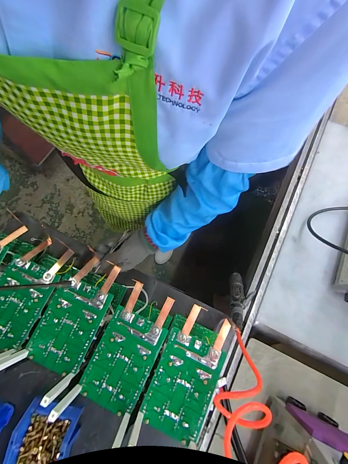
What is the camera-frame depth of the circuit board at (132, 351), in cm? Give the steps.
Edge pixels: (166, 299), (110, 412)
True span parallel to the image plane ≈ 24.1 cm
Apparent span = sqrt((166 - 110)^2 + (412 - 299)^2) = 126 px
Focal length ≈ 210 px
Distance from the camera = focal length * true span / apparent span = 210 * 24.1 / 126 = 40.2 cm
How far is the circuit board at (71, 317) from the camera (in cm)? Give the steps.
Edge pixels: (117, 272), (65, 375)
True span parallel to the image plane ≈ 23.0 cm
Apparent span = sqrt((117 - 65)^2 + (375 - 272)^2) = 115 px
Distance from the camera = focal length * true span / apparent span = 210 * 23.0 / 115 = 42.0 cm
